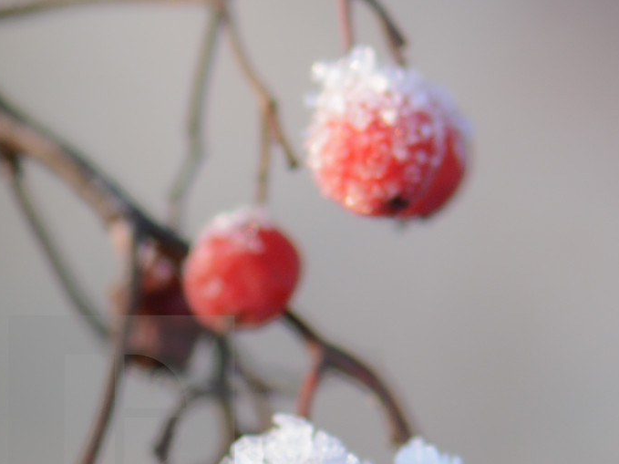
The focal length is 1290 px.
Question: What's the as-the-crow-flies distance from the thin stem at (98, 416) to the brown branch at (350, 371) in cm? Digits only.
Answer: 1.7

